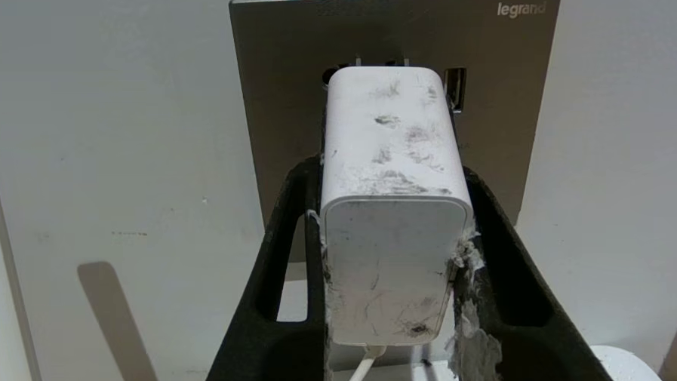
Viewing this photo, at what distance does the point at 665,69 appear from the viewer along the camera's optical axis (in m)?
0.154

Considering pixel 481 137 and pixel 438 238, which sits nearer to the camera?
pixel 438 238

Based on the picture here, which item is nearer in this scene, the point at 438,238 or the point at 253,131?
the point at 438,238

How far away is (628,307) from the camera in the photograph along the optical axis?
19.9 cm

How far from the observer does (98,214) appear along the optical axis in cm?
16.4

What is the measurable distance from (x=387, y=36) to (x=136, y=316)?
0.135m

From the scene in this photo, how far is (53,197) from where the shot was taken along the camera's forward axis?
0.526 ft

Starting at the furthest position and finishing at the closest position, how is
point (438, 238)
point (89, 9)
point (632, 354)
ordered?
1. point (632, 354)
2. point (89, 9)
3. point (438, 238)

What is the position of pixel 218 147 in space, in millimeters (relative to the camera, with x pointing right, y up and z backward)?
(-38, 13, -156)

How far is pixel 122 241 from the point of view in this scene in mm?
169

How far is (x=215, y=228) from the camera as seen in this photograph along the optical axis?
16.9 centimetres

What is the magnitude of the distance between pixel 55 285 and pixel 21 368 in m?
0.061

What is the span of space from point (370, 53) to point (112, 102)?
0.078m

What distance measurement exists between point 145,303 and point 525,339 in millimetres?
148

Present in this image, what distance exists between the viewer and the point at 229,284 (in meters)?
0.180

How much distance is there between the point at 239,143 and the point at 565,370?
114mm

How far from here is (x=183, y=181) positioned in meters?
0.161

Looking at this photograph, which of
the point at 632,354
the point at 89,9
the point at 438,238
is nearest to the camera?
the point at 438,238

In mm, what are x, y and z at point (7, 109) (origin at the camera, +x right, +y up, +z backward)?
(-98, 24, -147)

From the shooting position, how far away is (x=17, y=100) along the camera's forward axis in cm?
14.6

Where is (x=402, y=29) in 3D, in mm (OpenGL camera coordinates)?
(18, 44, -136)

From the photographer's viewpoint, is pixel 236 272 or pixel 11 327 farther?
pixel 236 272

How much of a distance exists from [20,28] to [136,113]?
1.45 inches
